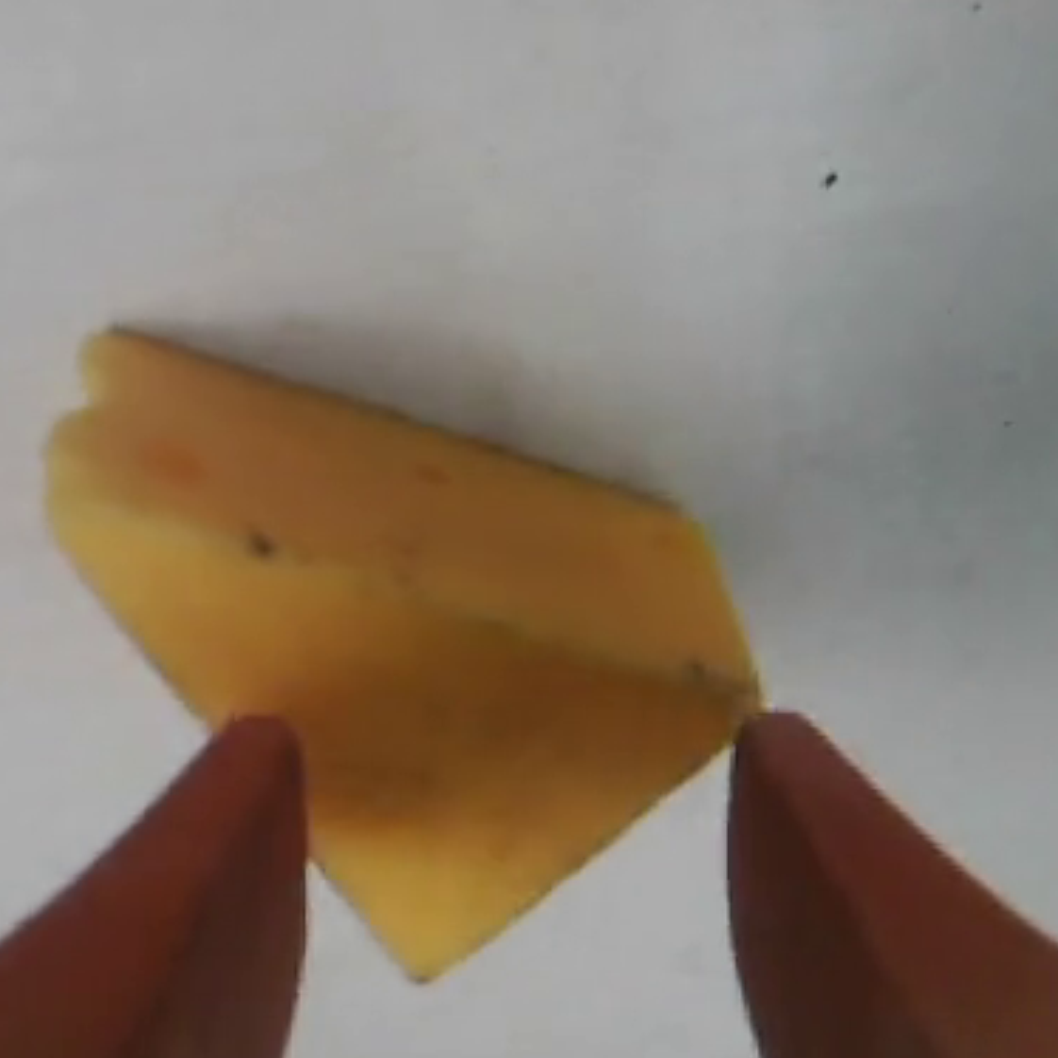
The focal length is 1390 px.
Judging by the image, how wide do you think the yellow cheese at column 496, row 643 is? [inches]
2.3 in

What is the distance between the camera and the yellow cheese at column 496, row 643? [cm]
12.4 cm

